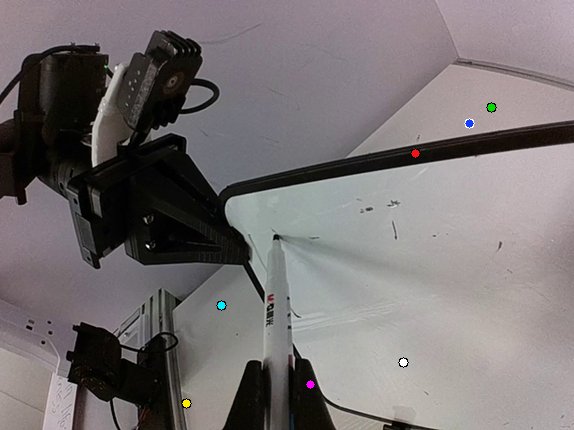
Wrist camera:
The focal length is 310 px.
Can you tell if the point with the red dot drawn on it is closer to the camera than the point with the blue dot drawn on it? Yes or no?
Yes.
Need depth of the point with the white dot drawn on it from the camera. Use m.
About 0.147 meters.
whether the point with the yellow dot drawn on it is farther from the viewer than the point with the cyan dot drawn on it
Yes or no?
No.
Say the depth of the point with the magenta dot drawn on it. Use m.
About 0.075 meters.
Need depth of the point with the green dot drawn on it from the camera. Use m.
About 0.359 meters.
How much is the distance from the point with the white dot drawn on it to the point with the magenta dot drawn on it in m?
About 0.099 meters.
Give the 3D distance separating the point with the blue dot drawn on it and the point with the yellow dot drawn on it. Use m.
About 0.567 meters.
